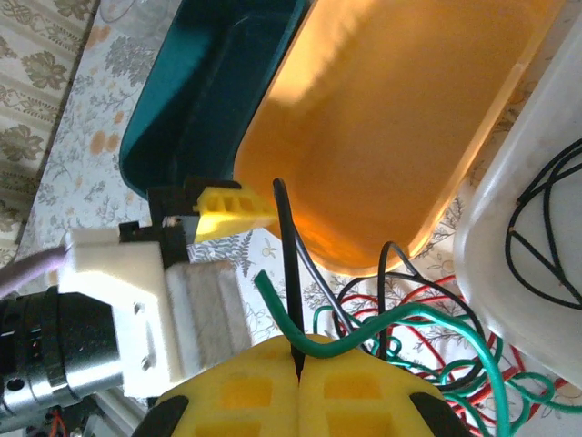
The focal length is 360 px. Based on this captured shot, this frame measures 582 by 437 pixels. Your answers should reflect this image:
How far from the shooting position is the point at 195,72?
406 mm

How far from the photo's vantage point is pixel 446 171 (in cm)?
26.1

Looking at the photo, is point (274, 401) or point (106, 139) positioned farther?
point (106, 139)

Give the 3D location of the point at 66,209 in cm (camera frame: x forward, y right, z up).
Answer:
(54.4, -35.1, 1.3)

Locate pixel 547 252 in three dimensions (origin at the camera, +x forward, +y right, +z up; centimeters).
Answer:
(22.0, 15.9, -2.2)

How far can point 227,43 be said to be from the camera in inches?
16.23

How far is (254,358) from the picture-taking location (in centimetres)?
7.7

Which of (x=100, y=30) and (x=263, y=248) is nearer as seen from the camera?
(x=263, y=248)

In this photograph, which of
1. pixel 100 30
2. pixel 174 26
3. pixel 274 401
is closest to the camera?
pixel 274 401

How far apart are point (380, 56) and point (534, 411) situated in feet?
0.93

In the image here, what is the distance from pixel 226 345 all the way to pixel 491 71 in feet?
0.86

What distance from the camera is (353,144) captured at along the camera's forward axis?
306 millimetres

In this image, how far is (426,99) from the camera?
0.917ft

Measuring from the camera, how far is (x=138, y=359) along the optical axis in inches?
4.94

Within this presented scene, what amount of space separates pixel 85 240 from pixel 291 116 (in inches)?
8.52

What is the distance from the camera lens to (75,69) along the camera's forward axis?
68.3 centimetres

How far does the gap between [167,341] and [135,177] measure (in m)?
0.30
